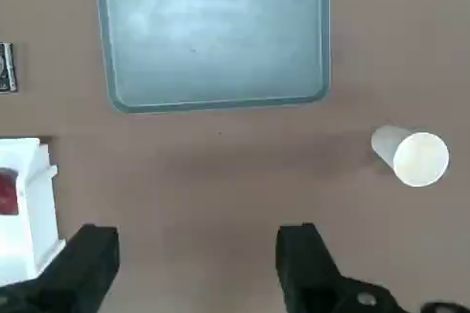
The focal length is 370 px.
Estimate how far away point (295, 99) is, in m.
0.596
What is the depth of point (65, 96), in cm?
58.8
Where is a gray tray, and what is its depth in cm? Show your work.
Position in the image: (215, 24)
Endpoints: (101, 31), (328, 19)
Size in the image = √((328 - 101)² + (31 - 19)²) = 227 px
Physical size ≈ 35.1 cm
Depth = focal length · physical size / size in the image = 370 · 35.1 / 227 = 57.2 cm
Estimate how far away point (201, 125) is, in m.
0.602
